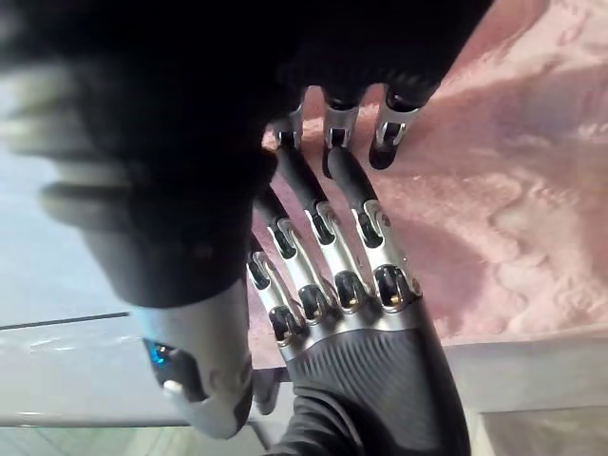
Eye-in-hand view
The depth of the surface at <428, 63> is 2.5in.
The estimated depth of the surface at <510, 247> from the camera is 9.1in.
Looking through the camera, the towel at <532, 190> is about 8.2in away.
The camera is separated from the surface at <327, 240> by 5.8in.
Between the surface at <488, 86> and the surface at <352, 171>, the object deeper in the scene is the surface at <488, 86>.
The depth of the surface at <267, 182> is 2.5in.
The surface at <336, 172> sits 6.0in from the camera.
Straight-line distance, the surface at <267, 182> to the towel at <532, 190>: 9.2in.
